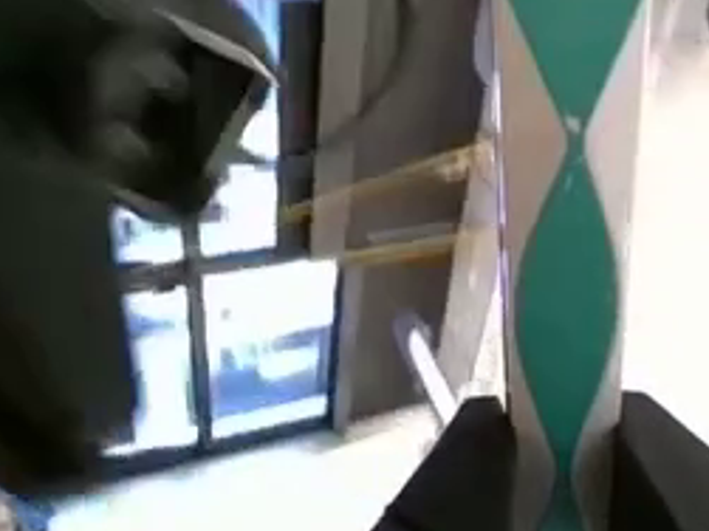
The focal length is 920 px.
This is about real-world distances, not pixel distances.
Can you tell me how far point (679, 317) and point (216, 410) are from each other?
2906 mm

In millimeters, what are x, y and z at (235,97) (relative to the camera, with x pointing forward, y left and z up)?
(205, 25, 37)

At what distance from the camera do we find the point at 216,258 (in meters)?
4.802

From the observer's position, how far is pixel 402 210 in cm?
463.9

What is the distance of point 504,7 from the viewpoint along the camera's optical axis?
3.36 inches

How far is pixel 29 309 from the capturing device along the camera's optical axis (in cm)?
11.2

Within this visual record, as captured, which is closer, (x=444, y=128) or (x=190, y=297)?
(x=444, y=128)

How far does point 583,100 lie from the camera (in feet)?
0.276

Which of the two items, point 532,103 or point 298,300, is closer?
point 532,103

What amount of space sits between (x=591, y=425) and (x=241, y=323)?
5.036 meters

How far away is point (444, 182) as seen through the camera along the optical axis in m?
4.580

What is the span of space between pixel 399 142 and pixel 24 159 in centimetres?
429.1

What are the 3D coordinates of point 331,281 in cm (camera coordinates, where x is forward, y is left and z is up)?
(501.7, 10.4, -8.5)

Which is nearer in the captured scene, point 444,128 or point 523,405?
point 523,405

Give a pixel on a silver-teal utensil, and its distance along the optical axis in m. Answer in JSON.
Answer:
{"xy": [566, 196], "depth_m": 0.086}

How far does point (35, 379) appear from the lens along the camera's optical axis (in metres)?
0.110

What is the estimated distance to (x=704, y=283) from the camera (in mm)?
3390
